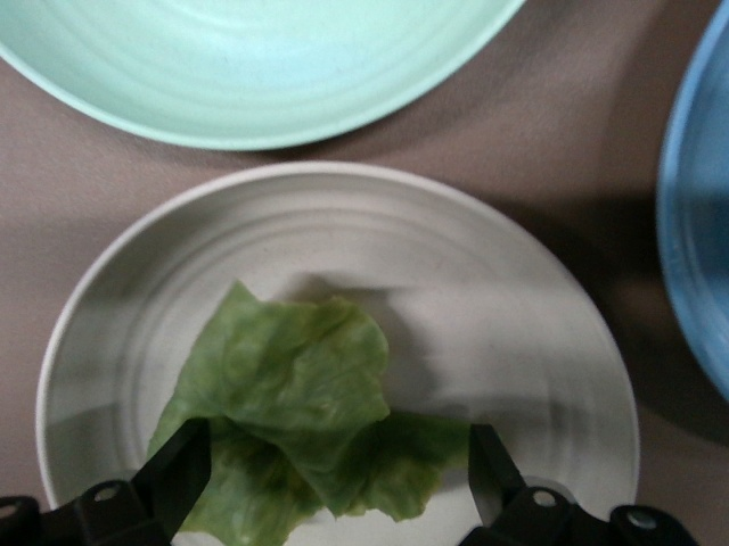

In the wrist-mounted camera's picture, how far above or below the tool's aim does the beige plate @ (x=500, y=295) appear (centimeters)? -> Up by 5.8 cm.
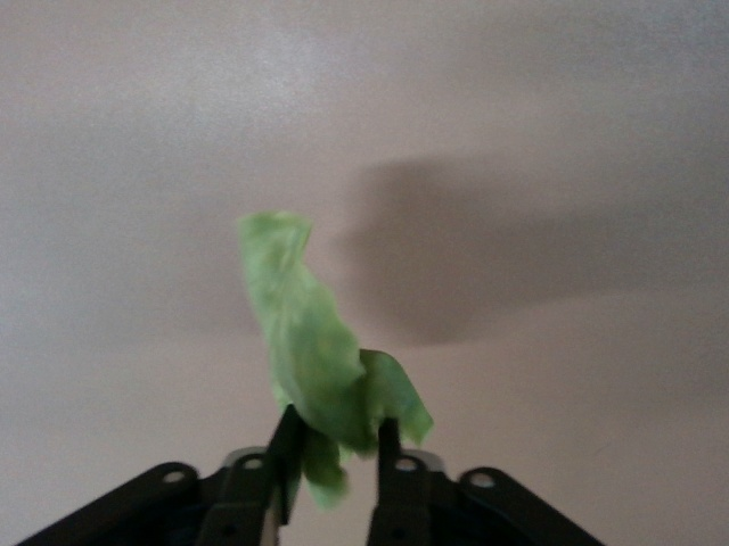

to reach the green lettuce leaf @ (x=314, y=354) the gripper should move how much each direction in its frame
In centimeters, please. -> Left by 0.8 cm / up by 3.7 cm / back by 0.8 cm.
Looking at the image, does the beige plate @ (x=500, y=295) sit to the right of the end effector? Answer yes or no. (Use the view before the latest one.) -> Yes.
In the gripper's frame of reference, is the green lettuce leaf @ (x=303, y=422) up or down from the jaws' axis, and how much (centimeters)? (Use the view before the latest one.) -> Up by 2.2 cm.
